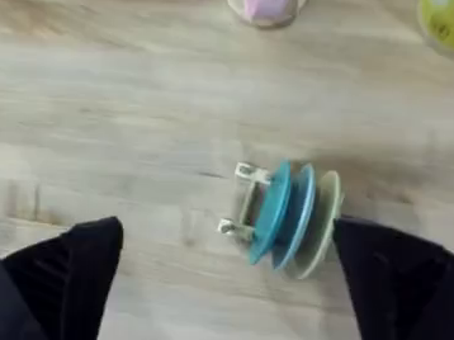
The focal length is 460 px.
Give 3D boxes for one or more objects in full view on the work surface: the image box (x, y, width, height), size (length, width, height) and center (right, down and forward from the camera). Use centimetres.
blue disc toy: [273, 164, 43, 106], [10.2, 2.3, 11.5], [7.0, 4.9, 48.2] cm
blue disc toy: [249, 161, 43, 104], [11.2, 2.6, 9.9], [4.7, 4.8, 49.3] cm

